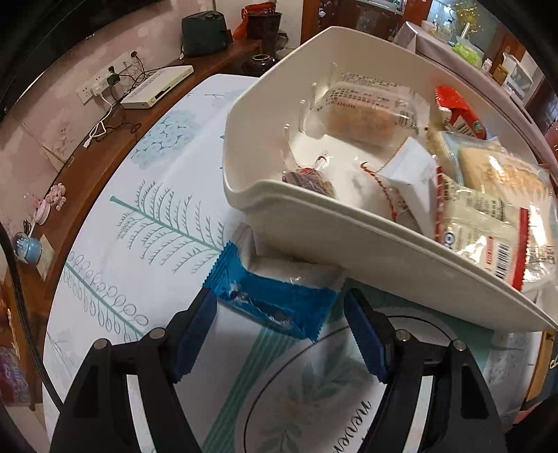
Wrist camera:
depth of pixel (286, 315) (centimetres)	11
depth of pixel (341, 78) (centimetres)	17
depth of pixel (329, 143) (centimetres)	18
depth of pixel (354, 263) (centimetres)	10
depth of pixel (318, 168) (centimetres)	17
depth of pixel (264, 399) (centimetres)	11
